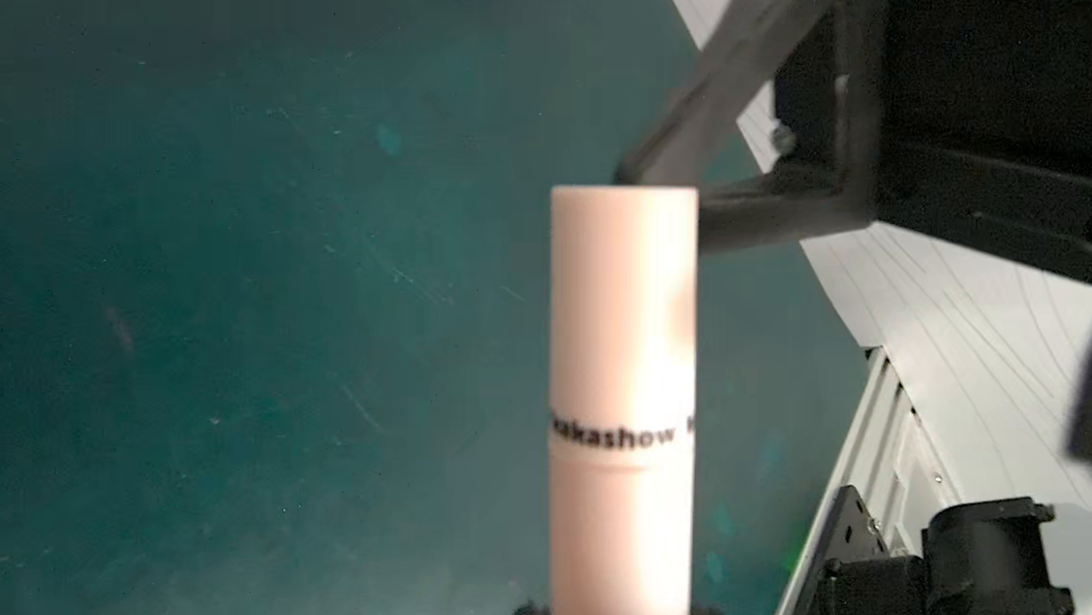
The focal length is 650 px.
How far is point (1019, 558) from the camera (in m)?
0.368
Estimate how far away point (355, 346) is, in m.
0.266
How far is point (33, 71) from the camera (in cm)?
21.5
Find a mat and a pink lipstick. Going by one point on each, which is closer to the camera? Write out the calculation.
Mat: at (106, 118), depth ≈ 22.7 cm
Pink lipstick: at (621, 421), depth ≈ 7.6 cm
Depths: 7.6 < 22.7
Closer to the camera: pink lipstick
